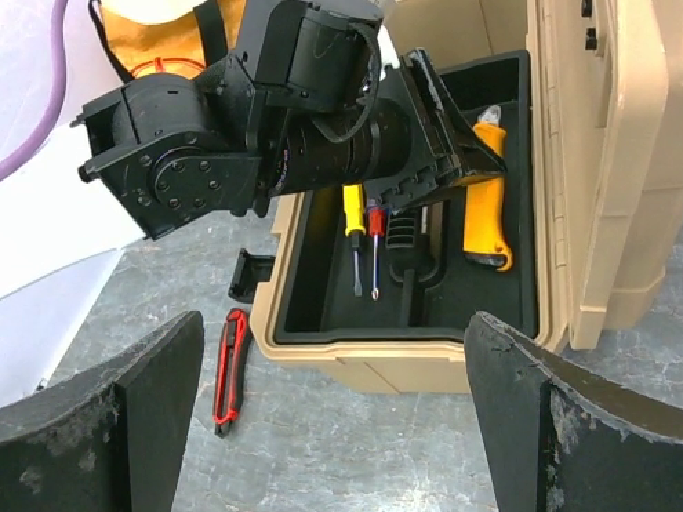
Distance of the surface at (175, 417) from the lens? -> 0.125m
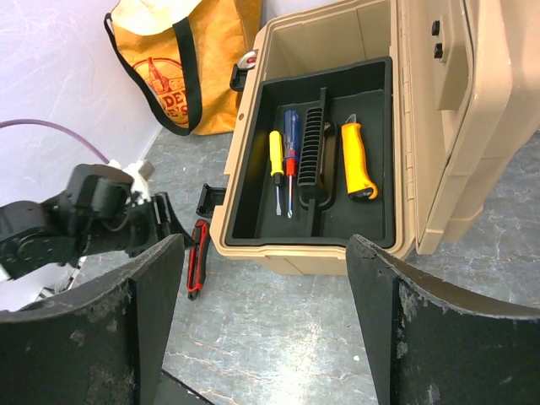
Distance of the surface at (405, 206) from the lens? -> 0.352m
